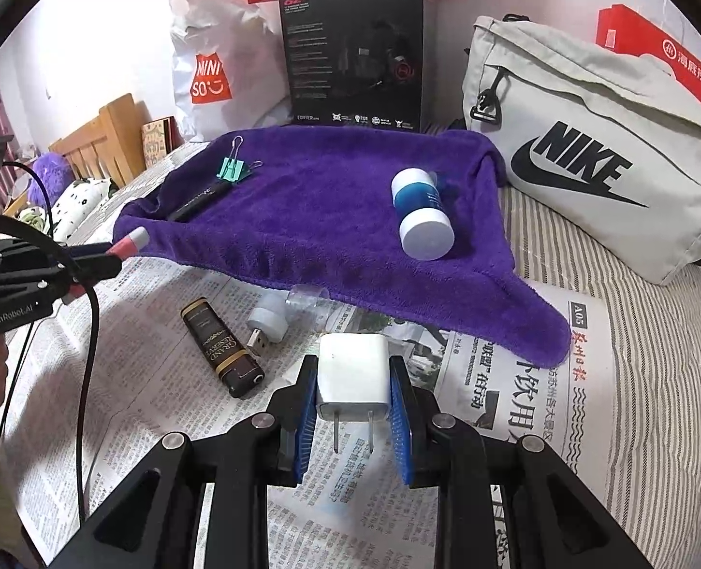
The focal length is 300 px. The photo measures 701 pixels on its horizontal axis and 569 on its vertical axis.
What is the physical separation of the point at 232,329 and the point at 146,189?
332mm

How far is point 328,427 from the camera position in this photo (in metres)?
0.14

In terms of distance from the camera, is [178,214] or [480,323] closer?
[480,323]

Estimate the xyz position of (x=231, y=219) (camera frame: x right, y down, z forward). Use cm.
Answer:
(-11.0, -6.0, 25.3)

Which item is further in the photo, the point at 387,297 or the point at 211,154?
the point at 211,154

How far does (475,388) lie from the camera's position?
0.14m

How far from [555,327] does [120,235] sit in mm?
363

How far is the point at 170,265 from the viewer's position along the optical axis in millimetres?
226

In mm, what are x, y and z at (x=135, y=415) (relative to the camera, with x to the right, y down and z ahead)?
(-132, 79, 133)

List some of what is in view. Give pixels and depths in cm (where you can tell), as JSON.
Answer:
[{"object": "white plug adapter", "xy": [354, 375], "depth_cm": 10.3}, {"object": "small white USB lamp", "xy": [265, 320], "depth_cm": 16.1}, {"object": "clear cap", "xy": [307, 295]}, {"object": "dark brown Grand Reserve tube", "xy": [222, 346], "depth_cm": 15.9}]

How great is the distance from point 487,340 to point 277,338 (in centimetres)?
12.2

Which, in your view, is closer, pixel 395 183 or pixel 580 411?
pixel 580 411

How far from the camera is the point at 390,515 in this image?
0.10 meters

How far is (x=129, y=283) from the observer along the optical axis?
21.7cm

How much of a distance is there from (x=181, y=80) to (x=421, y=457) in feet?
1.92

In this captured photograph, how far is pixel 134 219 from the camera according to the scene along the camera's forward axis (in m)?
0.22

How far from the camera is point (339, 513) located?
10.3cm

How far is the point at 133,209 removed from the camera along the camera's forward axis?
234 millimetres
